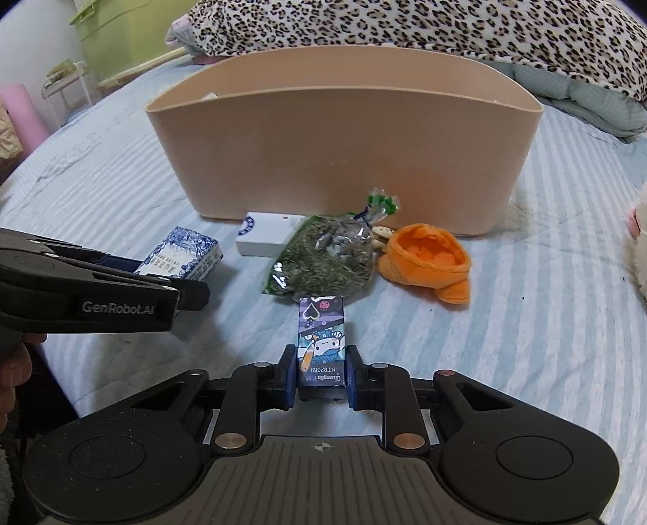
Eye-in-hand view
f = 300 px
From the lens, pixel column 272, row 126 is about sixteen centimetres away.
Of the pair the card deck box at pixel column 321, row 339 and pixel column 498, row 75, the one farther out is pixel column 498, row 75.
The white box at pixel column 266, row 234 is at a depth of twenty-one centimetres.
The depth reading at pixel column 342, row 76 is twenty-eight centimetres.
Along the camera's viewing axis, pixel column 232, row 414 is seven centimetres out.
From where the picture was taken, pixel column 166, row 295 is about eleven centimetres away.
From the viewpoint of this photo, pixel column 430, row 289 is nineteen centimetres away.
